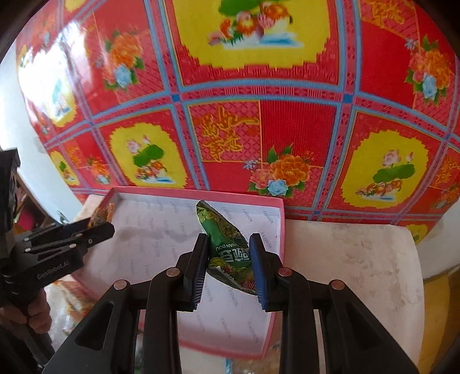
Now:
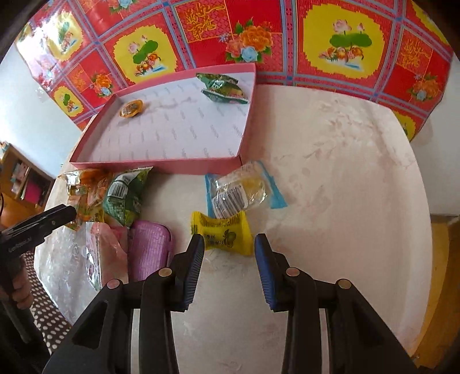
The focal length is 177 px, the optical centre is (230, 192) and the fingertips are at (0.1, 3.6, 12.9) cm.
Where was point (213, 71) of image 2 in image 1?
[231, 200]
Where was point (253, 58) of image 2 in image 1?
[281, 192]
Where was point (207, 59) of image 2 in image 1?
[225, 185]
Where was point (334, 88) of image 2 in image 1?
[360, 218]
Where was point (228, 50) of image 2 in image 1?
[253, 180]
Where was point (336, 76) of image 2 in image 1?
[366, 209]
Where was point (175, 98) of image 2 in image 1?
[184, 225]
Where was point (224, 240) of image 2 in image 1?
out of view
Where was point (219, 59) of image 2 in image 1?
[240, 188]
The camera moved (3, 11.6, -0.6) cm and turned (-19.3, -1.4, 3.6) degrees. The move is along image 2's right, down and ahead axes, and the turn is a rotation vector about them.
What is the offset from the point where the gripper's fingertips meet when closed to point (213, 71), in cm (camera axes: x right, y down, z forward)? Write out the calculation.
In image 1: (231, 200)
Lens distortion: too large to triangulate
Estimated depth: about 21.8 cm
Right of the camera: about -2.5 cm
Down from the camera: about -18.0 cm
From the fingertips = (right, down, depth) - fingertips = (-2.5, -18.0, 21.8) - (0.1, 3.6, 12.9) = (-2.6, -21.6, 8.9) cm
If I closed now, would that point be between the fingertips? no
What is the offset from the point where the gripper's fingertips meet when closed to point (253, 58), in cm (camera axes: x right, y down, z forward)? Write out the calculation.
In image 1: (281, 192)
Lens distortion: too large to triangulate
Estimated depth: about 19.1 cm
Right of the camera: about 3.1 cm
Down from the camera: about -18.5 cm
From the fingertips = (right, down, depth) - fingertips = (3.1, -18.5, 19.1) - (0.1, 3.6, 12.9) = (3.0, -22.1, 6.2) cm
If I closed now, would that point be between the fingertips? no
